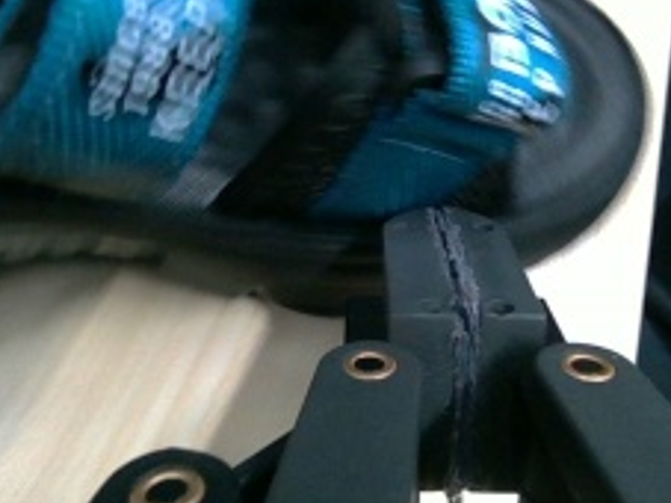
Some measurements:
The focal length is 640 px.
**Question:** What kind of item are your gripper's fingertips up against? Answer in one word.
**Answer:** Sandal

**Question:** What's the distance to the sandal near <202, 87> from the camera position? In cm, please.
**Answer:** 9.6 centimetres

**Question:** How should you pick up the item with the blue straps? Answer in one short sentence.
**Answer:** Close your fingers firmly on a strap or the edge of the sole, then lift slowly.

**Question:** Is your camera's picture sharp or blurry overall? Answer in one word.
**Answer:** Blurry

